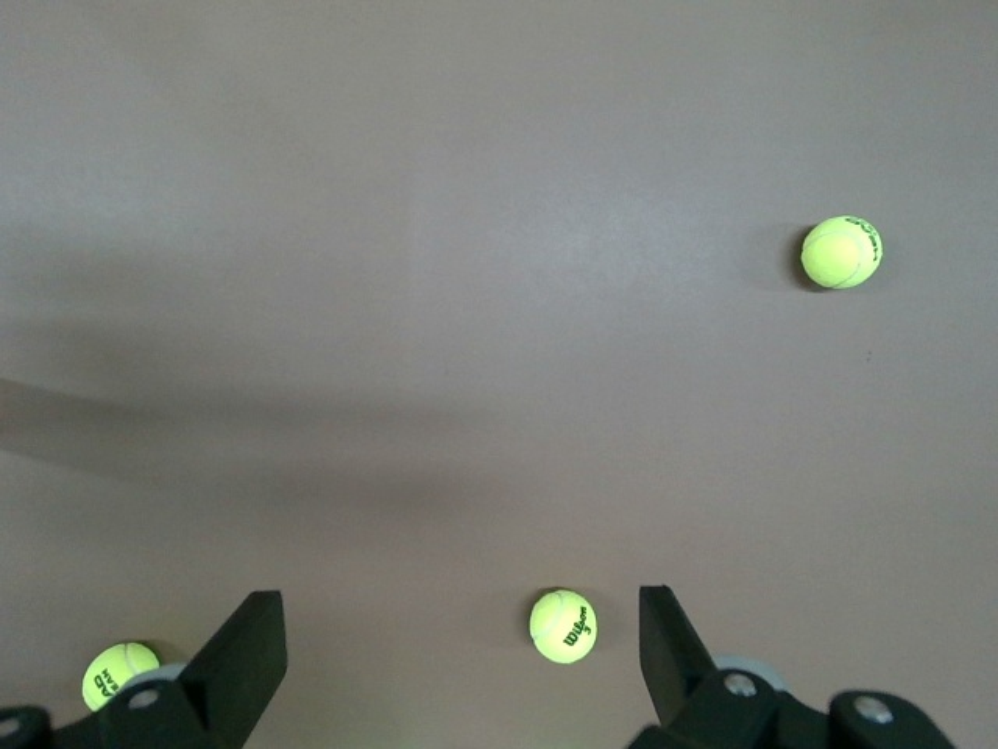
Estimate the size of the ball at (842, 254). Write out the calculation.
True span ≈ 6.6 cm
Edge pixels: (842, 216), (842, 287)
Span in pixels = 287 - 216 = 71 px
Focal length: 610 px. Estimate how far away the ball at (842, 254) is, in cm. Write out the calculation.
Distance from the camera = focal length × true span / span in pixels = 610 × 6.6 / 71 = 56.7 cm
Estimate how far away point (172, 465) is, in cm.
63.1
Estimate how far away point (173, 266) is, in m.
0.604
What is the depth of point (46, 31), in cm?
57.7
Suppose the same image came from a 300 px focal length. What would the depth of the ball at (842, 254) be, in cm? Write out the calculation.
Distance from the camera = focal length × true span / span in pixels = 300 × 6.6 / 71 = 27.9 cm
